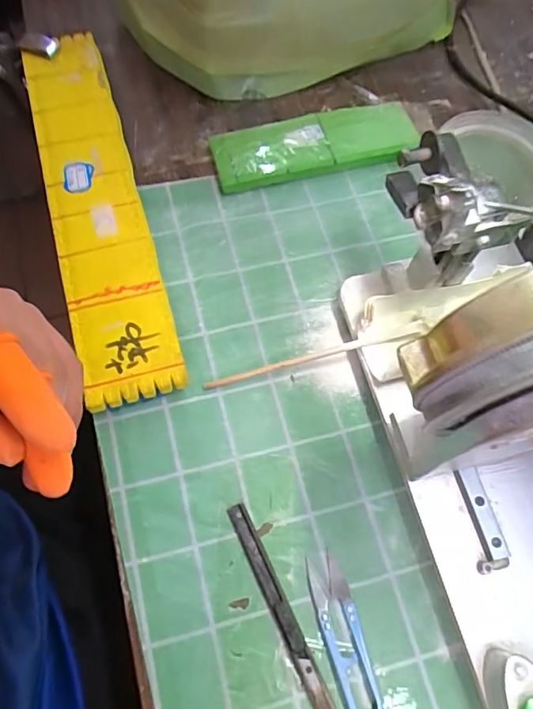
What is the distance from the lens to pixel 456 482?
32.8cm

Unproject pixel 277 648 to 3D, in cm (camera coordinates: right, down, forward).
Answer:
(0.6, 17.7, 31.0)

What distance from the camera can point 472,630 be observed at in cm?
30.1

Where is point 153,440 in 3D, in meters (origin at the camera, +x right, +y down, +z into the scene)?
(-0.077, 0.059, 0.352)

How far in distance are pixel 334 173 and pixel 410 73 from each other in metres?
0.163

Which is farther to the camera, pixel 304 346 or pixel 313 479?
pixel 304 346

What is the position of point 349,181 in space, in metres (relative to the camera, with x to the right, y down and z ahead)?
(0.072, -0.151, 0.446)

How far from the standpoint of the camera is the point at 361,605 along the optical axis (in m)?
0.319

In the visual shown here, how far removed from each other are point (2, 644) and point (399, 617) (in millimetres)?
254

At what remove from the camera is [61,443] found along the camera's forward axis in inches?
7.79

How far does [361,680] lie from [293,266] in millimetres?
287

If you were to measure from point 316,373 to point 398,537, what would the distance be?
0.123 metres

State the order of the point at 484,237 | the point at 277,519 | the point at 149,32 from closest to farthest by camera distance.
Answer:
the point at 484,237, the point at 277,519, the point at 149,32

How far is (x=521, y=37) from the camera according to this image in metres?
0.538

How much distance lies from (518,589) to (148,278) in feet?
1.029

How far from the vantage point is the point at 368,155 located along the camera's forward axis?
18.03 inches

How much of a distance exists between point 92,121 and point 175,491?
1.012ft

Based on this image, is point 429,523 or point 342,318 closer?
point 429,523

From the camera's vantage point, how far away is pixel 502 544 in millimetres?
312

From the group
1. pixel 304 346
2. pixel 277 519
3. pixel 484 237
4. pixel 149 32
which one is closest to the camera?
pixel 484 237

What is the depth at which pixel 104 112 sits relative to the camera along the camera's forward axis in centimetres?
43.1

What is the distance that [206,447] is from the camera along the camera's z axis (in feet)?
1.153
